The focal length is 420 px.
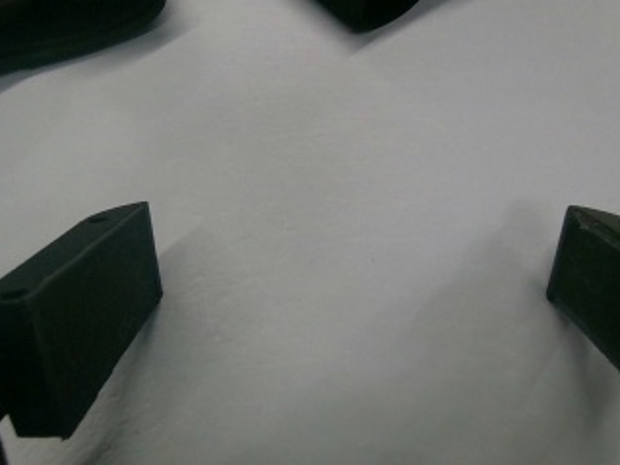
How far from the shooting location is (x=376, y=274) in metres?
0.099

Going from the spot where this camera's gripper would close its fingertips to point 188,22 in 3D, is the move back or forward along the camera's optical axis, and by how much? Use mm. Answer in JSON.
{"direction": "forward", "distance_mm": 21}

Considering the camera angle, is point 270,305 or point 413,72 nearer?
point 270,305

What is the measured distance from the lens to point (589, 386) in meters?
0.088

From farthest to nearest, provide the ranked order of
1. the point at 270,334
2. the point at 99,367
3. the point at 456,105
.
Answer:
the point at 456,105 → the point at 270,334 → the point at 99,367

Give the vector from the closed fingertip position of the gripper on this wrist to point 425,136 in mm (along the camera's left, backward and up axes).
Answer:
(-17, -2, 33)

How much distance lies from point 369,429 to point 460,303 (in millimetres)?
35

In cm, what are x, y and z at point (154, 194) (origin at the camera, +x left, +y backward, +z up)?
(4.0, -10.8, 1.0)

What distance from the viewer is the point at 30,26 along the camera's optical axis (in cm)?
12.0

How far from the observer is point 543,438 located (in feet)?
0.276

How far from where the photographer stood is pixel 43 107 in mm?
120

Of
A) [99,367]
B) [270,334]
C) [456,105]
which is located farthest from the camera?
[456,105]

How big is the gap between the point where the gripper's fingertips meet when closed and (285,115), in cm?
4.5

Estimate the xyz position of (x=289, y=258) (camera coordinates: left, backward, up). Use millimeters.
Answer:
(5, -101, -6)

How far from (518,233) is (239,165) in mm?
73

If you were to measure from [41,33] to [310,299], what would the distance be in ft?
0.353

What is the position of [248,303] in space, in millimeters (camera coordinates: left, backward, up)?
(14, -97, -16)

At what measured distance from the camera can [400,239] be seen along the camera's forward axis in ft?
0.336

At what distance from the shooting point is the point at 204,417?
8.7cm

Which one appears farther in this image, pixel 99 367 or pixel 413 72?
pixel 413 72

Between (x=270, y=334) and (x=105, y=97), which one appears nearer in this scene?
(x=270, y=334)

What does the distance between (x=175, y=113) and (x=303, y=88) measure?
0.121 feet

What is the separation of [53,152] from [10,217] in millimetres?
20

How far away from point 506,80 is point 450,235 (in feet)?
0.177

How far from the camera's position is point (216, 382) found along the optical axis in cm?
9.0

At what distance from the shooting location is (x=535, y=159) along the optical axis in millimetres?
110

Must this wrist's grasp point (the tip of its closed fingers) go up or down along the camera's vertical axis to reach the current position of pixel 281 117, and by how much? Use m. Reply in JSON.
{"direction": "up", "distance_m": 0.039}
